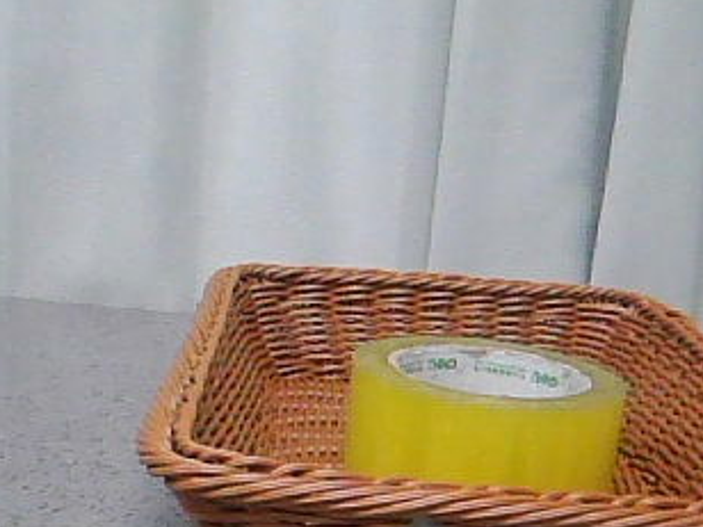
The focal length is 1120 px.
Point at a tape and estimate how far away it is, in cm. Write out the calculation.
Position in the image: (443, 409)
Edge pixels: (351, 400), (621, 423)
Size in the image = √((621 - 351)² + (423 - 400)²) = 271 px
True size ≈ 10.4 cm
Depth = focal length × true size / size in the image = 1120 × 10.4 / 271 = 43.0 cm
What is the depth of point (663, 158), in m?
0.762
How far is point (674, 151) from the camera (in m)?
0.761
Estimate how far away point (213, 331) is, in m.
0.468
